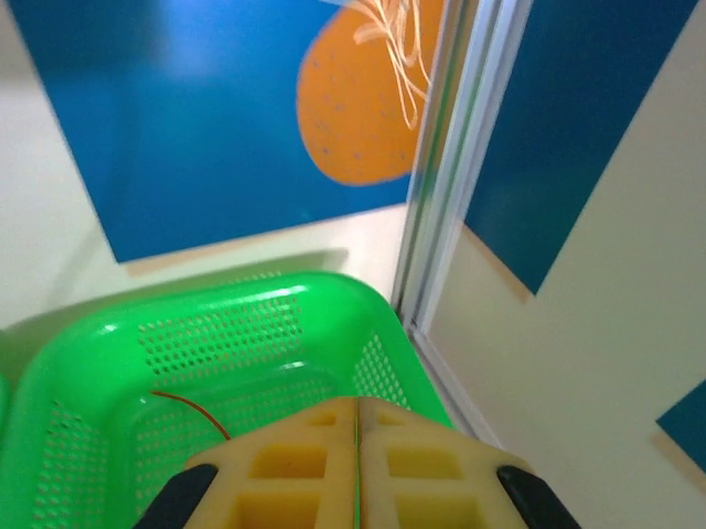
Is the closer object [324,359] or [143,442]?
[143,442]

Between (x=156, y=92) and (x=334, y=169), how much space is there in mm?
141

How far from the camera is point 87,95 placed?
0.806 feet

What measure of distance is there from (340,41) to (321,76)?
25 millimetres

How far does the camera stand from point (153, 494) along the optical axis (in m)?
0.324

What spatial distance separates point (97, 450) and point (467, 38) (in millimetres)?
400

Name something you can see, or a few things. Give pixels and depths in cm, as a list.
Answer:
- aluminium post [441, 165]: 35.7 cm

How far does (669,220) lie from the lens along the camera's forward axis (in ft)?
0.757

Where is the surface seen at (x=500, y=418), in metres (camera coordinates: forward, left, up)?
(0.413, -0.143, -0.147)

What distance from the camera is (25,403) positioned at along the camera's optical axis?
27.4cm

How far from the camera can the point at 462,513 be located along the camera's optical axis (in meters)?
0.060

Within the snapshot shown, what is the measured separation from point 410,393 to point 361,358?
0.255 ft

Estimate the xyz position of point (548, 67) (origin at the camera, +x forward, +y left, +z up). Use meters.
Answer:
(0.277, -0.127, 0.127)

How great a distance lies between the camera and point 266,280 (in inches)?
14.41

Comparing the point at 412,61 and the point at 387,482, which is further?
the point at 412,61

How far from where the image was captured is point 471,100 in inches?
12.60

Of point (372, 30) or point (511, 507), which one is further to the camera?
point (372, 30)

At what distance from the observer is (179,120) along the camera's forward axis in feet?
0.903
